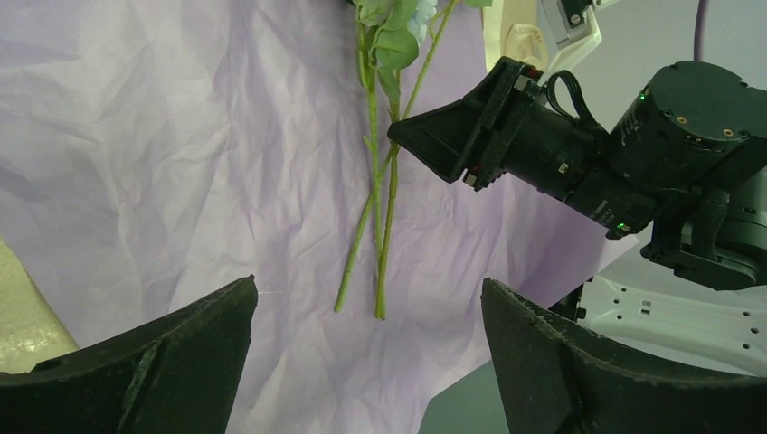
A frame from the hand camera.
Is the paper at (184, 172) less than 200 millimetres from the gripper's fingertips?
yes
